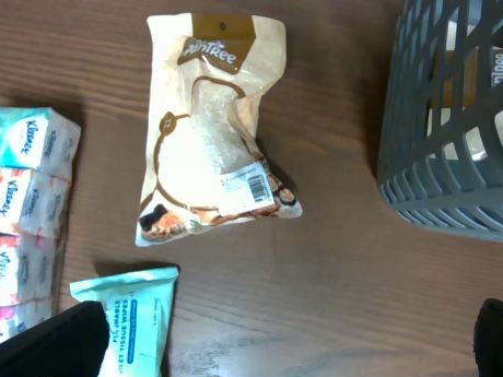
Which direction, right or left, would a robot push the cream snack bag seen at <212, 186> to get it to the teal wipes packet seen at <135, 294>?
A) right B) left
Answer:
B) left
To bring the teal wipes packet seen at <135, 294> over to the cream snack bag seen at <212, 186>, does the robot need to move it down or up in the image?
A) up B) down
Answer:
A) up
